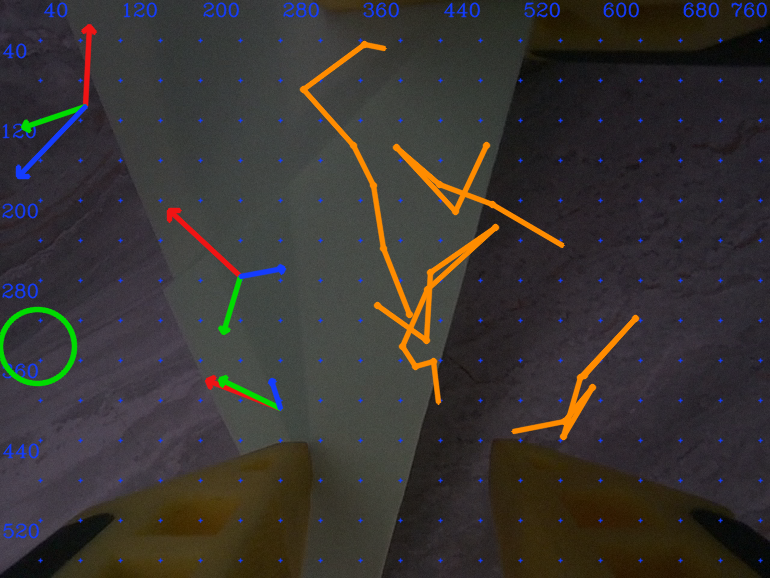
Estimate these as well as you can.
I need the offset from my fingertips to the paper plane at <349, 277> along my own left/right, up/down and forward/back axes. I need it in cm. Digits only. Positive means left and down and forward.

[1.0, -3.2, 2.1]

